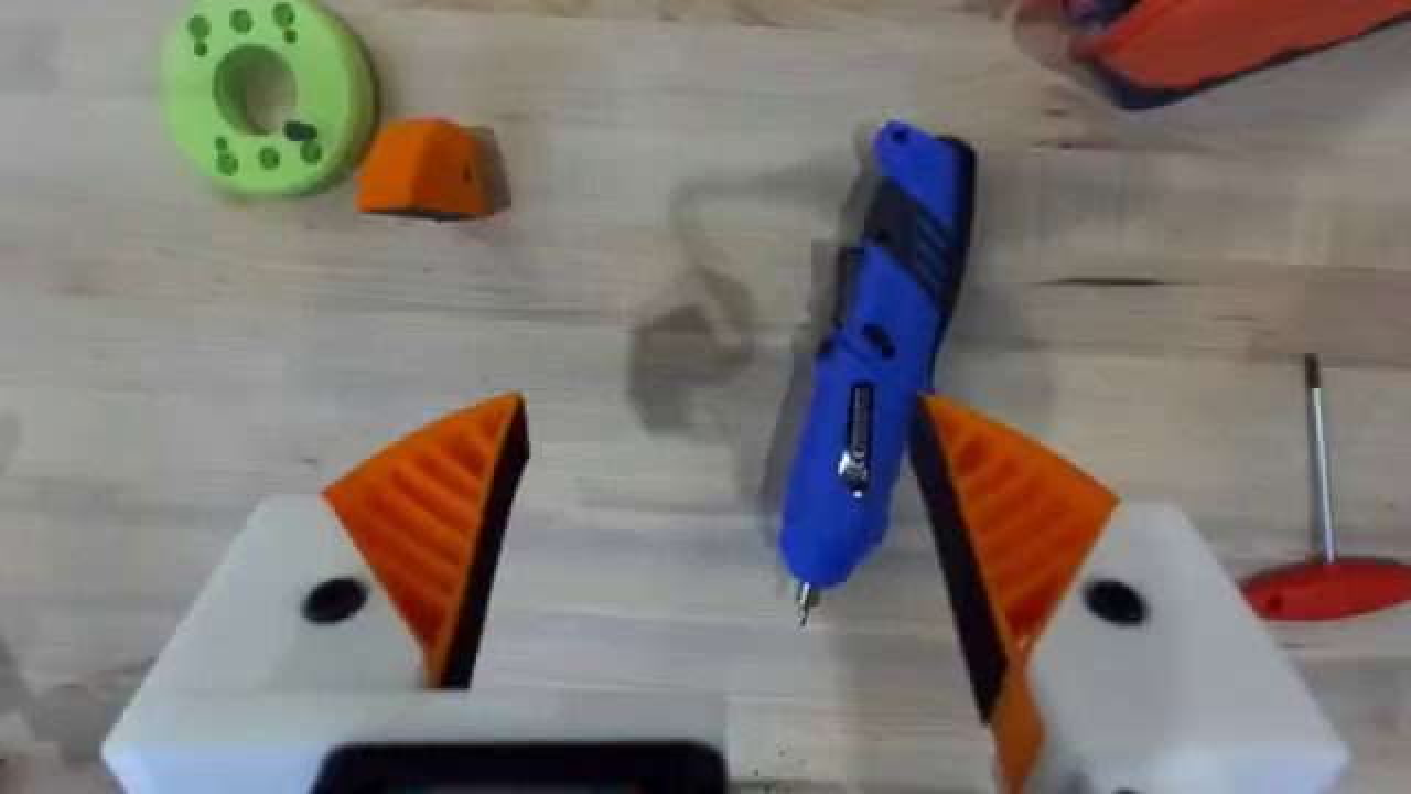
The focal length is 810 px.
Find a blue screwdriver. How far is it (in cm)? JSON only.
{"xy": [905, 265], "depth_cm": 33.4}
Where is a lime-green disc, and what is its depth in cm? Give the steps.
Pixel: (243, 40)
Opposite edges: (164, 98), (373, 98)
Span in the image = 373 − 164 = 209 px
True span ≈ 8.9 cm
Distance = focal length × true span / span in the image = 810 × 8.9 / 209 = 34.5 cm
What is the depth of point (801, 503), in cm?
35.3
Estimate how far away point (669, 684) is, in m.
0.410
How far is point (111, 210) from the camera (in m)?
0.378
